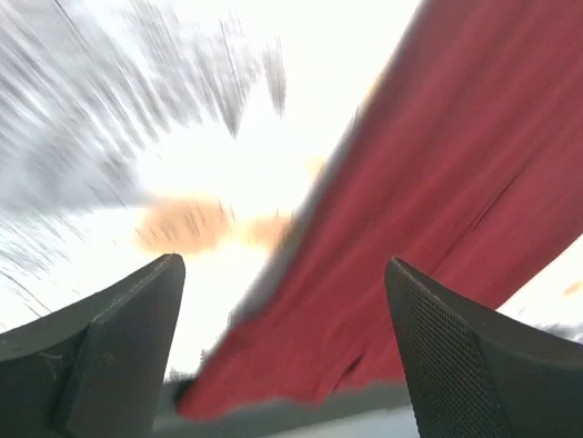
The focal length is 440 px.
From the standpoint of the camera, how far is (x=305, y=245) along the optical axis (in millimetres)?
219

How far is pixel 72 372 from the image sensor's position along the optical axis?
7.5 centimetres

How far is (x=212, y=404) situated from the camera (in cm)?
29.4

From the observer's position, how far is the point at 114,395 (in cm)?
9.3

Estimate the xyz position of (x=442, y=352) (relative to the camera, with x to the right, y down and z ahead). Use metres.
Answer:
(0.033, 0.029, 0.095)

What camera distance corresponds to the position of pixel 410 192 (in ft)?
0.734

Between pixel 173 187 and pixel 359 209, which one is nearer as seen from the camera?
pixel 173 187

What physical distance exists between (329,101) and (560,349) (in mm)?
121

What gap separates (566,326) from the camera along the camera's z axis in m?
0.486

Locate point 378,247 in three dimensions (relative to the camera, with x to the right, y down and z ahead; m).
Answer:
(0.048, 0.016, 0.244)

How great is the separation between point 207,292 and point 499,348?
163 millimetres

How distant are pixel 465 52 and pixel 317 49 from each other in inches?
2.64

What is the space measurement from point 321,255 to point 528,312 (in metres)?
0.284

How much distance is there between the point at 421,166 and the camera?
21.2cm

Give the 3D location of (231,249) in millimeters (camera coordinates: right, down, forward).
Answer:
(-28, 14, 202)

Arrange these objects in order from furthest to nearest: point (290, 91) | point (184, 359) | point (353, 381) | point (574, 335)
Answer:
point (574, 335)
point (353, 381)
point (184, 359)
point (290, 91)

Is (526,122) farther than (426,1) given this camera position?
Yes

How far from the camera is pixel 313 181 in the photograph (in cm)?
19.4

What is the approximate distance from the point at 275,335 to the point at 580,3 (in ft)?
0.730

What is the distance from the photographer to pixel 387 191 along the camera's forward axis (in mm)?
214

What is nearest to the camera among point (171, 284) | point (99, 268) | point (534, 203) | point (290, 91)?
point (171, 284)

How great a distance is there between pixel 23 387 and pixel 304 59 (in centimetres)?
12.9

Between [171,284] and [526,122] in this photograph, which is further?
[526,122]
